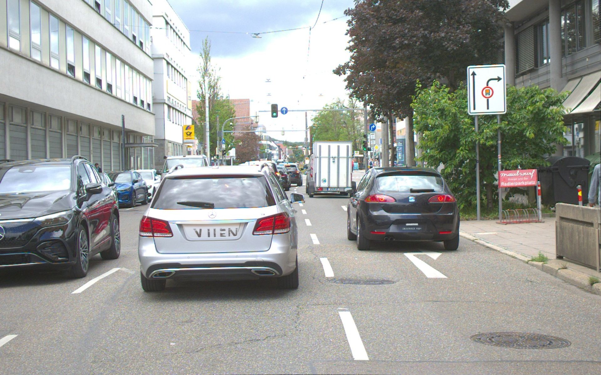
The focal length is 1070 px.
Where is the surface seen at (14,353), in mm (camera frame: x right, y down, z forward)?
(-2333, 1393, 8826)

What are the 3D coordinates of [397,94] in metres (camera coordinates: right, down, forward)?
(3.80, -3.42, 41.37)

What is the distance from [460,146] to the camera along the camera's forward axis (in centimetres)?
2679

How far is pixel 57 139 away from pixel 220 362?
40.0 meters

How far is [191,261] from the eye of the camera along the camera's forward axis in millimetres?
11383

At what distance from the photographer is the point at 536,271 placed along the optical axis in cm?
1512

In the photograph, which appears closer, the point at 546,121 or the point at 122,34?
the point at 546,121

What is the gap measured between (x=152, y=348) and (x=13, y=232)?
589 cm

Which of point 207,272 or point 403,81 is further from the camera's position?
point 403,81

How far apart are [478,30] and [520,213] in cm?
760

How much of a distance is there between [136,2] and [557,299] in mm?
57375

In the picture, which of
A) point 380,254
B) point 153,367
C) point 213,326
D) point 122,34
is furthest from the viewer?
point 122,34

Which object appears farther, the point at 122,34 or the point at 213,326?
the point at 122,34

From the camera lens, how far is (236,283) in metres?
11.6

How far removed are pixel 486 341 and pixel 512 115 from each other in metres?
18.5

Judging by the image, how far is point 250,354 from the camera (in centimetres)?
863

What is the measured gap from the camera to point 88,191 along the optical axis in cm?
1573

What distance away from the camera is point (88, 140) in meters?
53.9

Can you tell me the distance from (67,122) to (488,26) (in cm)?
2335

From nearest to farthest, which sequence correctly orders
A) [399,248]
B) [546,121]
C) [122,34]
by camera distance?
[399,248]
[546,121]
[122,34]

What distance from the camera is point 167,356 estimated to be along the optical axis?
855 centimetres

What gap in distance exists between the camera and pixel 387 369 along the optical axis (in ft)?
26.3

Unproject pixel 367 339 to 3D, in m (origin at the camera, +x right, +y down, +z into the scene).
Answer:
(0.60, 1.34, 9.27)
